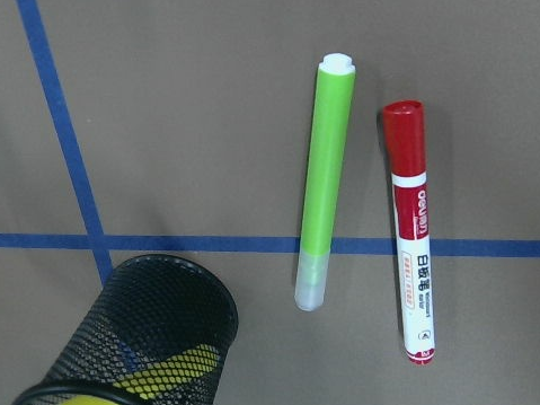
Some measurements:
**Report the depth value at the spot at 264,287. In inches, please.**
11.4

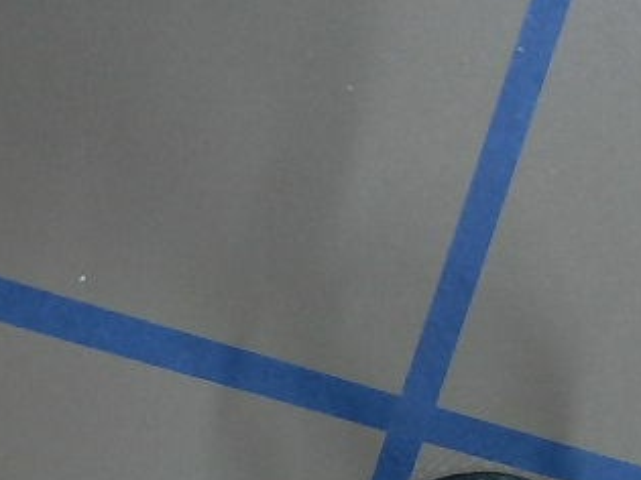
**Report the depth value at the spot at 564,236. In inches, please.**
9.5

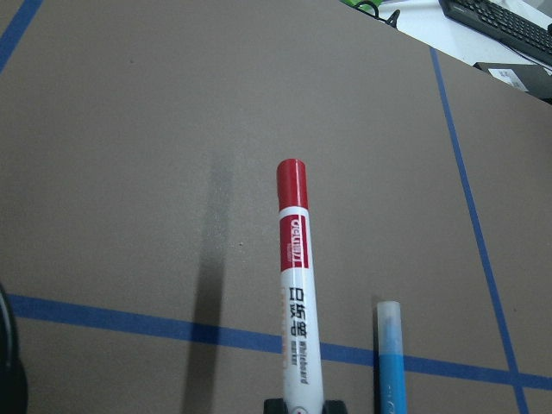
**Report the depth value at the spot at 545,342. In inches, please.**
13.0

